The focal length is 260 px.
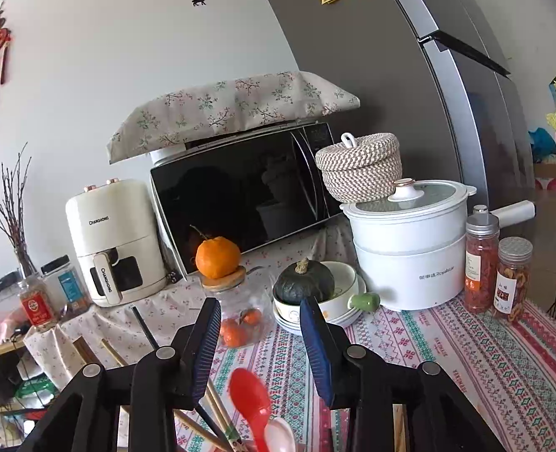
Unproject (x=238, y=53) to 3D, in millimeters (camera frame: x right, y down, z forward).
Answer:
(-140, -662, 812)

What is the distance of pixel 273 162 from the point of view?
576mm

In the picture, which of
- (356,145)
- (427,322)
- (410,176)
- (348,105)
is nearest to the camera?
(427,322)

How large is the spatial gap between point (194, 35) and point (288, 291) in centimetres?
96.2

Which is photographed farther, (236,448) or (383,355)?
(383,355)

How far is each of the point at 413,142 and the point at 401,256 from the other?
0.40 metres

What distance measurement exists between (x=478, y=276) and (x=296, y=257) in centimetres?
44.6

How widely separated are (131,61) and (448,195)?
1.02m

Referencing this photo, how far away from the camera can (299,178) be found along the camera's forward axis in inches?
24.02

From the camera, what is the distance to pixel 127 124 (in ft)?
1.33

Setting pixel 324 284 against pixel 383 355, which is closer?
pixel 383 355

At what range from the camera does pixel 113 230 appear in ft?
1.62

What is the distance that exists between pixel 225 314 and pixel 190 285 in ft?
0.58

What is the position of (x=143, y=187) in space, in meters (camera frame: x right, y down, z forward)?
(-0.337, -0.100, 0.577)

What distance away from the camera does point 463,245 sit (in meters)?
0.32

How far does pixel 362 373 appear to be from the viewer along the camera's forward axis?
6.4 cm

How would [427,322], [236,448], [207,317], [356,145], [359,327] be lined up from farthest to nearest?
1. [356,145]
2. [359,327]
3. [427,322]
4. [236,448]
5. [207,317]

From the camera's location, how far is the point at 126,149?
39.7 centimetres

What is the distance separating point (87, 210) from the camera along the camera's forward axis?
1.535 feet

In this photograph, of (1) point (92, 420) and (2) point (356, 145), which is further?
(2) point (356, 145)

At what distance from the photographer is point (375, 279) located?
15.79 inches

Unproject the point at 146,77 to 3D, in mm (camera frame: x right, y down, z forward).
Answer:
(-450, -530, 704)

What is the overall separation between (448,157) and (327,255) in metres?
0.41
